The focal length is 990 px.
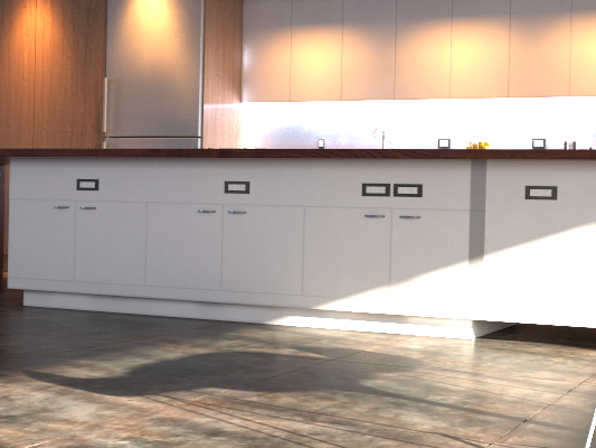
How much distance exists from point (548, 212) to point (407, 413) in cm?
191

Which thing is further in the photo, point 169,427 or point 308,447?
point 169,427

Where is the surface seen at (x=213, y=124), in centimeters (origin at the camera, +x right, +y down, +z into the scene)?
(-69, -82, 841)

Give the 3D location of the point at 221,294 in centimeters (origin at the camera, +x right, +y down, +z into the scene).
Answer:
(-42, 39, 567)

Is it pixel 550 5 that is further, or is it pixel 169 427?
pixel 550 5

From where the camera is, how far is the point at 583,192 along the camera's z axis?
4652 mm

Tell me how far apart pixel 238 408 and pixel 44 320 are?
8.69 feet

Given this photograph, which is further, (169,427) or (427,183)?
(427,183)

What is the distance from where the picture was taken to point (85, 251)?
20.1 ft

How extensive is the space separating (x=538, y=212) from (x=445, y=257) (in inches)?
21.2

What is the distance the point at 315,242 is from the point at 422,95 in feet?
9.60

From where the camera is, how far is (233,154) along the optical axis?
549 cm

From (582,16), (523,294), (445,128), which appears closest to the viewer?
(523,294)

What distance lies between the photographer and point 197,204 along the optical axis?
5.74 metres

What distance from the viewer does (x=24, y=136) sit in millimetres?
9209

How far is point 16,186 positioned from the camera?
21.0ft

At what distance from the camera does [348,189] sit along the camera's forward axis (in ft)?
17.3

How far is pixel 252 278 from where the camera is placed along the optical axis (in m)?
5.57

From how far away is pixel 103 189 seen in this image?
19.9 ft

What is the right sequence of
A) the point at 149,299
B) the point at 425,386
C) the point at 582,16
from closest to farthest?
the point at 425,386 < the point at 149,299 < the point at 582,16

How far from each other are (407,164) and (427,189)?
0.18 m

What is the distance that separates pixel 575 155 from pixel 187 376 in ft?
6.75

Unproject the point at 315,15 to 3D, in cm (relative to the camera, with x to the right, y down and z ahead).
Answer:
(15, -175, 839)
